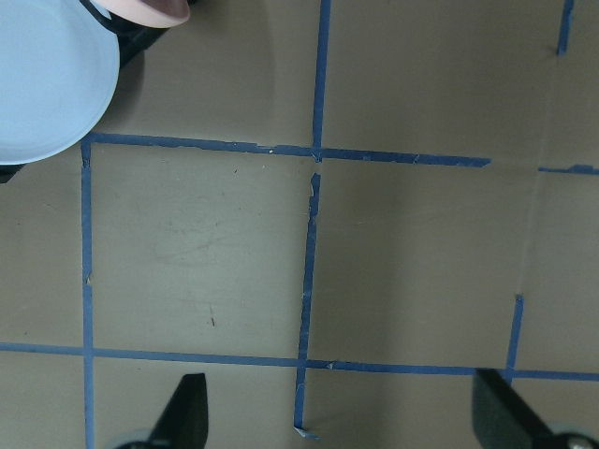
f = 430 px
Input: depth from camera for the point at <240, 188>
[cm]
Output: 46.4
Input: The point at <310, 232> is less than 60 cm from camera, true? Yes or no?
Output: Yes.
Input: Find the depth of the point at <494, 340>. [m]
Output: 0.499
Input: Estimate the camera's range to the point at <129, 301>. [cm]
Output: 48.3
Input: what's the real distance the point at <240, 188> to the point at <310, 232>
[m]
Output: 0.089
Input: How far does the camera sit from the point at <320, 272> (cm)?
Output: 48.2
